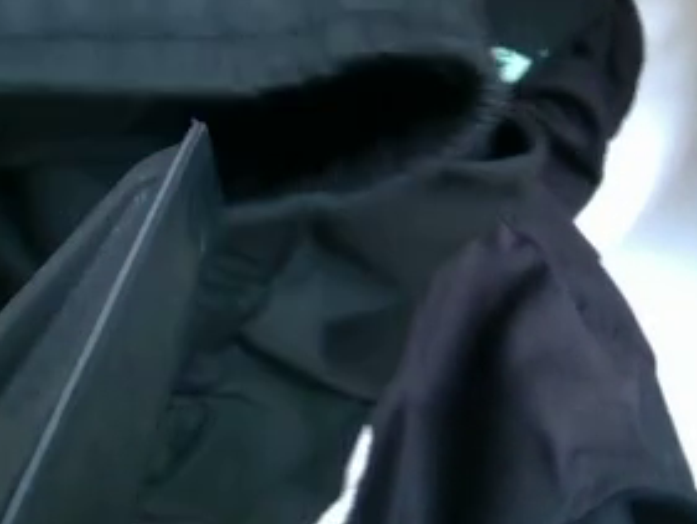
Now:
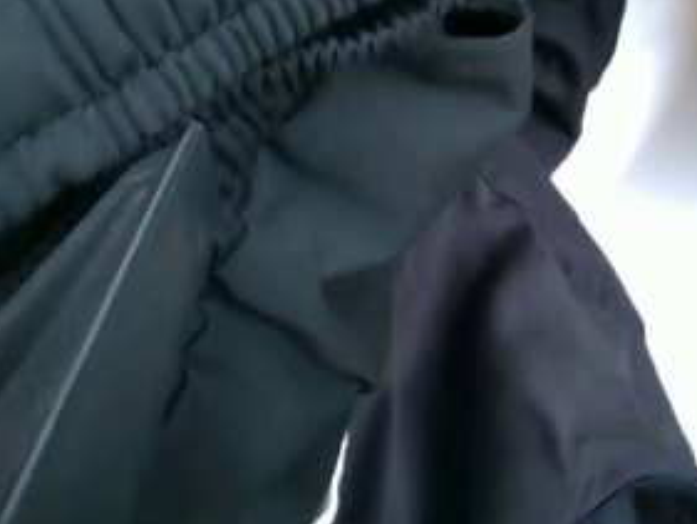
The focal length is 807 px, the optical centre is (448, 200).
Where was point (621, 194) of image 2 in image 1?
[642, 237]
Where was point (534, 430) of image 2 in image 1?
[535, 444]
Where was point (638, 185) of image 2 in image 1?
[658, 227]
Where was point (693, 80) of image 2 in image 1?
out of view
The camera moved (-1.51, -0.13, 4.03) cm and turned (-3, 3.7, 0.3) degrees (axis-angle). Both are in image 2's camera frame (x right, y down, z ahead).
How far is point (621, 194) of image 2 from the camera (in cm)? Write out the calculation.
In image 1: (642, 237)
Lens distortion: small
Without the rotation = (642, 237) rotated by (3, -3.7, -0.3) degrees = (588, 194)
Shift in x = 588 - 621 = -33 px
Pixels from centre = 588 - 448 = 140 px
Depth = (focal length · move right - pixels from centre · move ahead) / shift = (807 · (-1.51) - 140 · 4.03) / (-33) = (-1218.57 - 564.2) / (-33) = -1782.77 / (-33) = 54.0 cm
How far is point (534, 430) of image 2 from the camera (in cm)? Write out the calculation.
In image 1: (535, 444)
Lens distortion: small
Without the rotation = (535, 444) rotated by (3, -3.7, -0.3) degrees = (483, 397)
Shift in x = 483 - 534 = -51 px
Pixels from centre = 483 - 448 = 35 px
Depth = (focal length · move right - pixels from centre · move ahead) / shift = (807 · (-1.51) - 35 · 4.03) / (-51) = (-1218.57 - 141.05) / (-51) = -1359.62 / (-51) = 26.7 cm
